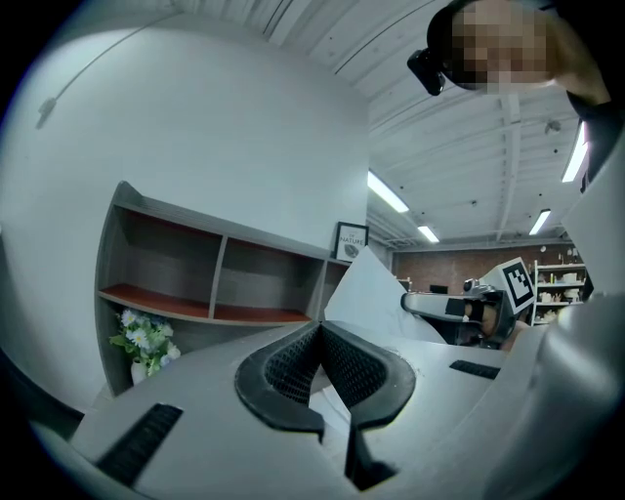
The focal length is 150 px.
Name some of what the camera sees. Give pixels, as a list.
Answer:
- sheet (366, 293)

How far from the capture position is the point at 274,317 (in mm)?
413

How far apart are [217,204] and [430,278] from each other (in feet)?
19.177

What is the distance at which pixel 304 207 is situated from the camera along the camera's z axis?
0.603 m

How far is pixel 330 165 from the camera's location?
0.703 meters

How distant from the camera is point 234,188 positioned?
0.447 metres

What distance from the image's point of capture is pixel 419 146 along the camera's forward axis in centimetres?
144.8

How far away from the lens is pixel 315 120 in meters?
0.664

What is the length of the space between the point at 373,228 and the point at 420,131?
10.552ft

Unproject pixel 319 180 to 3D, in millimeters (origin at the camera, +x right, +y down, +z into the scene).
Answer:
(16, -325, 657)

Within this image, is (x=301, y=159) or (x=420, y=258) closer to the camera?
(x=301, y=159)

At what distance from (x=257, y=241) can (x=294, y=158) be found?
441 mm

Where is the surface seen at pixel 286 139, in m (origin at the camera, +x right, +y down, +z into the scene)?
(-0.133, -0.493, 0.564)

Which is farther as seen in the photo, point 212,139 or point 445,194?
point 445,194

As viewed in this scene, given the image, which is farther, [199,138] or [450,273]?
[450,273]

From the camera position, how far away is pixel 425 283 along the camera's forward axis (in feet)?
14.298

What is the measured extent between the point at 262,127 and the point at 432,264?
583.2 centimetres

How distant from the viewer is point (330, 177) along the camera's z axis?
699 millimetres
